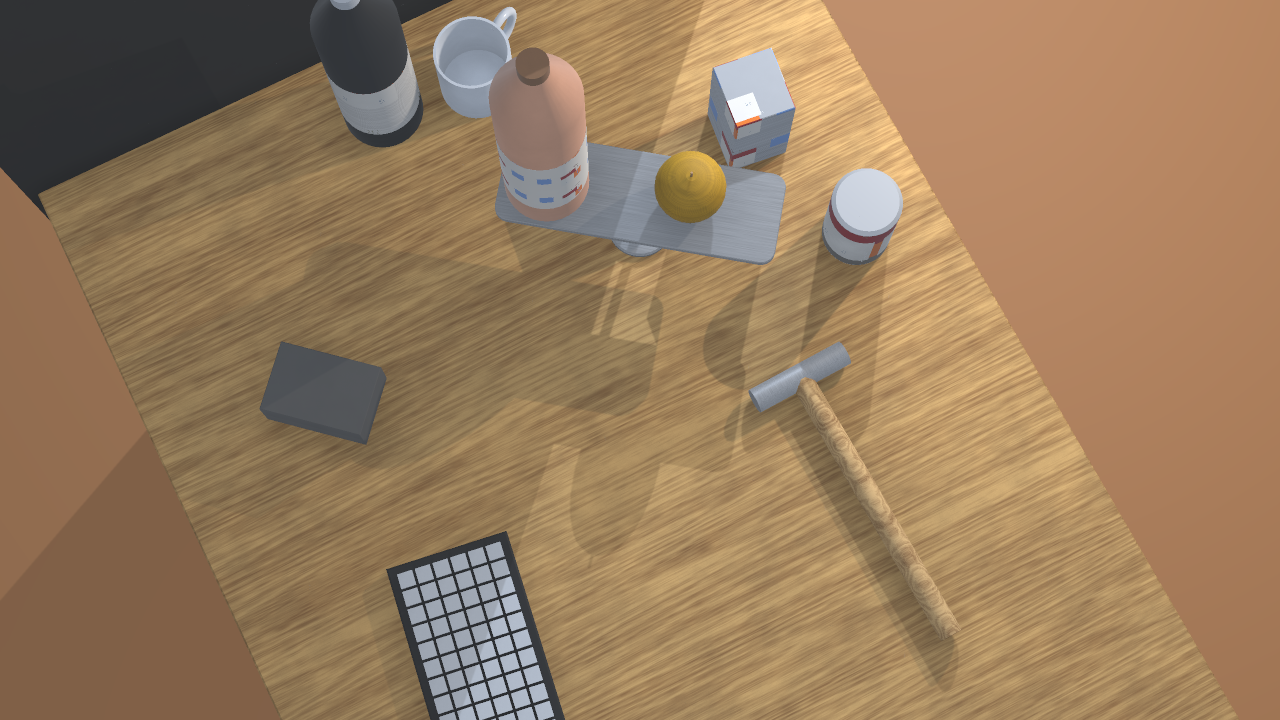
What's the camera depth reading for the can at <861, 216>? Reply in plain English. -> The can at <861, 216> sits about 6.5ft away.
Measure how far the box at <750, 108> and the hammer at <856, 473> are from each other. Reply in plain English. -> Close to 1.3ft.
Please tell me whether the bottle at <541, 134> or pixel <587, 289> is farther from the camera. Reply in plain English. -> Probably pixel <587, 289>.
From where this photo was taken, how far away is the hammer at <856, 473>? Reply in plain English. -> About 6.5ft from the camera.
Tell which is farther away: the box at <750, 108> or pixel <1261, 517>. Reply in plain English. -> I'd go with pixel <1261, 517>.
